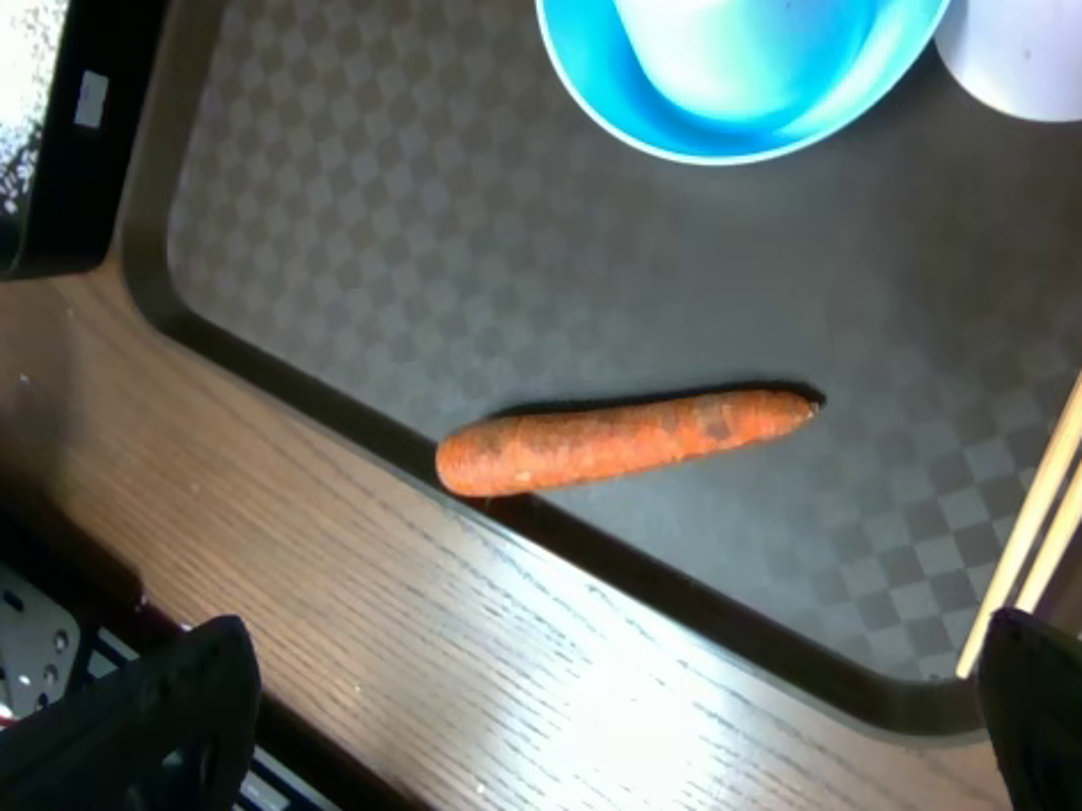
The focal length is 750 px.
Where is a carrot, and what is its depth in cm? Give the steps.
Pixel: (512, 454)
Opposite edges: (436, 466), (815, 412)
Size in the image = sqrt((815 - 436)^2 + (466 - 412)^2) = 383 px
Actual size: about 13.3 cm
Distance = focal length * actual size / size in the image = 750 * 13.3 / 383 = 26.0 cm
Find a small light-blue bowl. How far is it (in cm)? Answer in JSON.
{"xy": [590, 49], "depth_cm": 22.8}
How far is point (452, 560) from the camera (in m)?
0.306
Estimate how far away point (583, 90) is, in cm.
22.5
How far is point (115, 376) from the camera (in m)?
0.358
